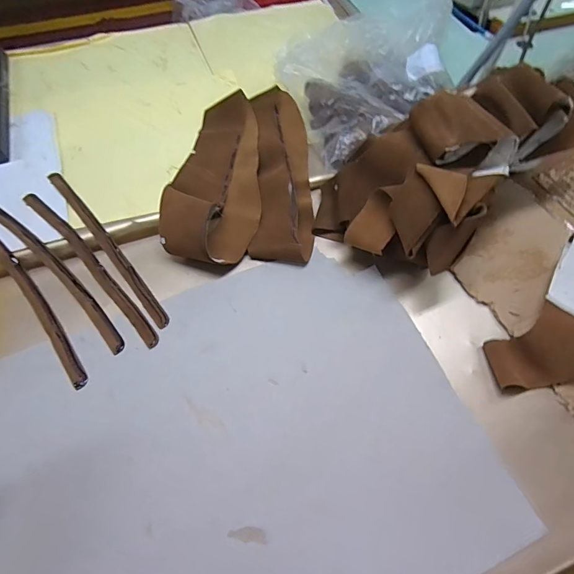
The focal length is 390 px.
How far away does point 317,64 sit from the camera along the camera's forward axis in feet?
2.27

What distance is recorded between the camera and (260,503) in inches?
15.45

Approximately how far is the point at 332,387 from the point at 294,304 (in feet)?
0.39

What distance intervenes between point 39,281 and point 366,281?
43.5 cm

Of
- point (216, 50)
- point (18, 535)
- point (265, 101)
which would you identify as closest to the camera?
point (18, 535)

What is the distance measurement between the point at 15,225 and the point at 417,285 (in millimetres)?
561

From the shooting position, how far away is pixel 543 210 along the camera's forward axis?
56.2 centimetres

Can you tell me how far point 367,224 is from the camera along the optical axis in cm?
48.9

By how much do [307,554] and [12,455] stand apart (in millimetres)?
324

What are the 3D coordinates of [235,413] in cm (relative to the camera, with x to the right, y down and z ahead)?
(-5.7, 14.0, 43.2)

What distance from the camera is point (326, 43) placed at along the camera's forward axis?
27.75 inches

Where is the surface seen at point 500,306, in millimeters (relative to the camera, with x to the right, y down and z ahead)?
(274, 25, 501)

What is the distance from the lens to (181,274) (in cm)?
52.9

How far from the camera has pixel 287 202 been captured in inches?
21.97

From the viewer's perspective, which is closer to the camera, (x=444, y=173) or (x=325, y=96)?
(x=444, y=173)

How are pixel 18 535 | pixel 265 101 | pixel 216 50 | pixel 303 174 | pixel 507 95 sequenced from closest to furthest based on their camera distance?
1. pixel 18 535
2. pixel 507 95
3. pixel 303 174
4. pixel 265 101
5. pixel 216 50

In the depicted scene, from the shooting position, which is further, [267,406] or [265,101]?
[265,101]

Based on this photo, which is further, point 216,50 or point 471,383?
point 216,50

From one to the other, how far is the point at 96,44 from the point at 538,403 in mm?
964

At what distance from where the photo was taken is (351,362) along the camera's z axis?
46.4cm

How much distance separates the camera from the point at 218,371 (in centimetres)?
45.5

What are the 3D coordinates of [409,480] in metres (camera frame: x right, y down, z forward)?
(0.125, 0.197, 0.398)

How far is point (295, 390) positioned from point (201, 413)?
108 mm
